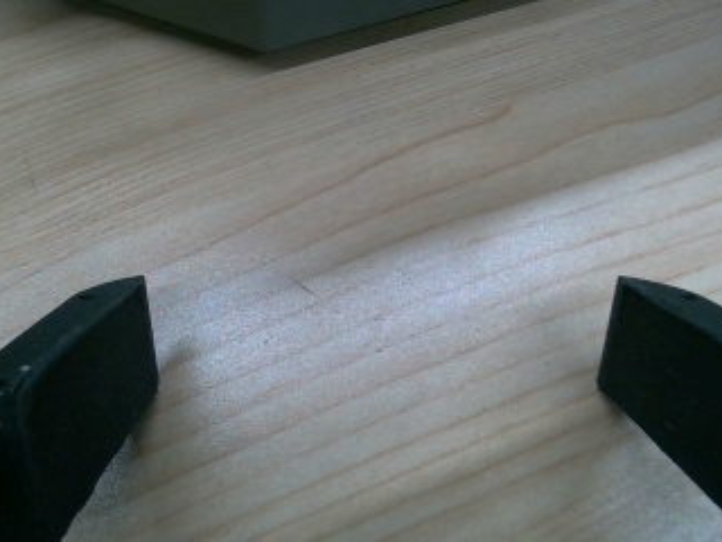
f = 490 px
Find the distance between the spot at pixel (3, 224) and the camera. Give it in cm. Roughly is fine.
It's roughly 11 centimeters from the lens.
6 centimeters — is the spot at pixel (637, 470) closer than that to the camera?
No.
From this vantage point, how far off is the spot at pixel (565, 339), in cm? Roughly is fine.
10 centimeters or so.
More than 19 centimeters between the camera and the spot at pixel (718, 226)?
No.
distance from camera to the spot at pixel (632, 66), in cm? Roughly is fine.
About 14 centimeters from the camera.
